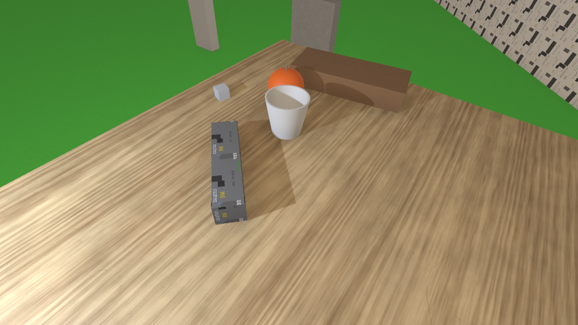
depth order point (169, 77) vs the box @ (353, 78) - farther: point (169, 77)
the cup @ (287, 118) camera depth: 0.49 m
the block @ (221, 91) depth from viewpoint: 0.60 m
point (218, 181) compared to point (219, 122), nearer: point (218, 181)
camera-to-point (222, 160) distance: 0.43 m
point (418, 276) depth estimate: 0.36 m
